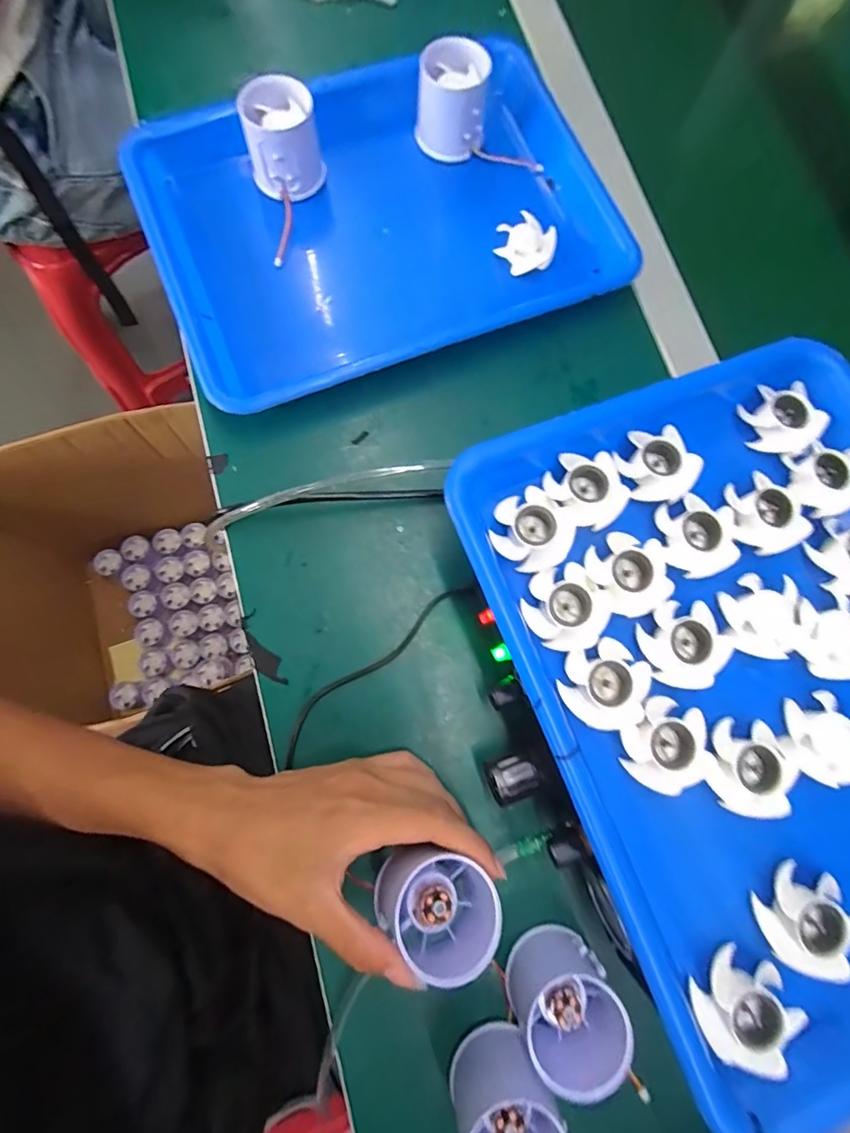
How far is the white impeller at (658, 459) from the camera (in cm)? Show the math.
Opposite edges: (615, 464), (703, 464)
Physical span ≈ 5.1 cm
Apparent span = 703 - 615 = 88 px
Focal length ≈ 500 px
Depth = focal length × physical span / apparent span = 500 × 5.1 / 88 = 29.0 cm
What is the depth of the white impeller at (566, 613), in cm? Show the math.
Opposite edges: (520, 607), (611, 607)
Physical span ≈ 4.8 cm
Apparent span = 611 - 520 = 91 px
Depth = focal length × physical span / apparent span = 500 × 4.8 / 91 = 26.4 cm
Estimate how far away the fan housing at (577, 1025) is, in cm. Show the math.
Opposite edges: (528, 930), (612, 1096)
Physical span ≈ 9.9 cm
Apparent span = √((612 - 528)² + (1096 - 930)²) = 186 px
Depth = focal length × physical span / apparent span = 500 × 9.9 / 186 = 26.6 cm
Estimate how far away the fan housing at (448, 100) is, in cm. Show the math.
Opposite edges: (457, 35), (449, 163)
Physical span ≈ 10.1 cm
Apparent span = √((457 - 449)² + (163 - 35)²) = 128 px
Depth = focal length × physical span / apparent span = 500 × 10.1 / 128 = 39.5 cm
